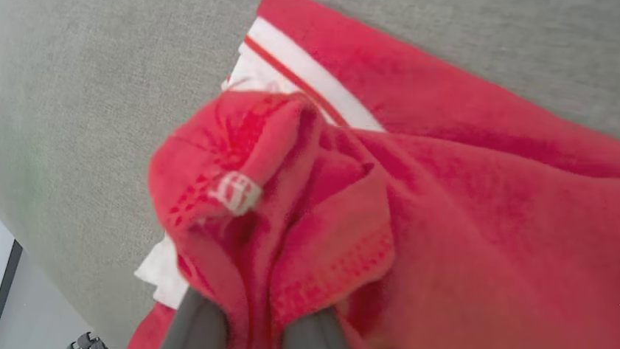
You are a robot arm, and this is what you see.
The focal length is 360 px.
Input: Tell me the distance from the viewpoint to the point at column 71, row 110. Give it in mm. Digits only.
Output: 262
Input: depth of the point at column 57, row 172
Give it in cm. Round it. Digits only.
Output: 27
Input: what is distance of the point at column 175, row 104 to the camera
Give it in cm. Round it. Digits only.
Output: 21
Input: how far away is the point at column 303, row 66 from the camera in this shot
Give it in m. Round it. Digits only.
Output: 0.16
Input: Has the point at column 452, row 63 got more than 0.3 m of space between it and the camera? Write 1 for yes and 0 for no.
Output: 0
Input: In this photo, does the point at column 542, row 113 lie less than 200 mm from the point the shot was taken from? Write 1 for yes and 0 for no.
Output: 1
